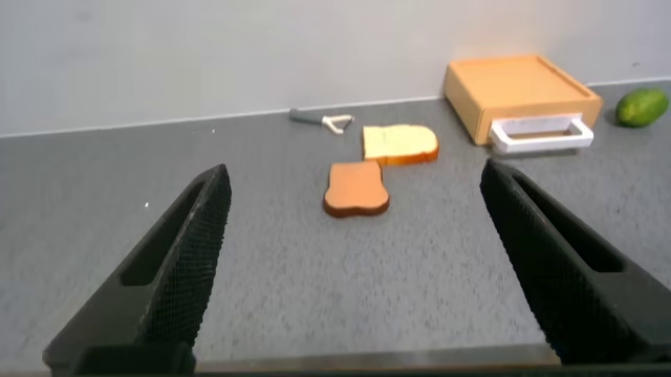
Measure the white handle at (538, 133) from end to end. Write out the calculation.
Physical span ≈ 15.4 cm
Endpoints: (492, 137), (590, 130)
Span in pixels = sqrt((590 - 492)^2 + (137 - 130)^2) = 98 px
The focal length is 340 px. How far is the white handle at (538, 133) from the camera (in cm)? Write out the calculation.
Distance = focal length * physical span / span in pixels = 340 * 15.4 / 98 = 53.4 cm
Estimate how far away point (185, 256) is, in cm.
8.3
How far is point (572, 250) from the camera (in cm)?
7.9
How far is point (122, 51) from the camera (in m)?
0.703
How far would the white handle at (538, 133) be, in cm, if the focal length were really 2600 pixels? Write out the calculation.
Distance = focal length * physical span / span in pixels = 2600 * 15.4 / 98 = 408.6 cm
